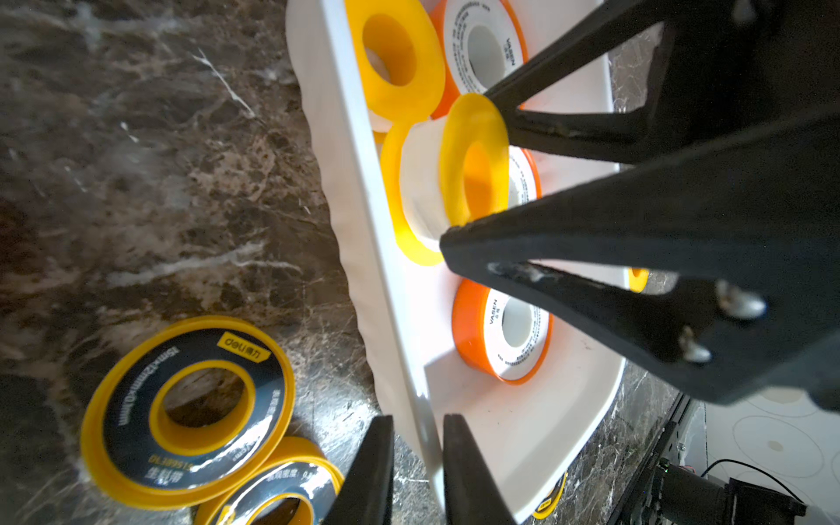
On which side of the yellow spool at (295,463), left or right as the camera sees it, should a brace go so it doesn't tip when the gripper pulls it sideways? Answer: Right.
Gripper yanks the yellow spool at (295,463) sideways, camera view: which way does it go, left or right? Answer: Right.
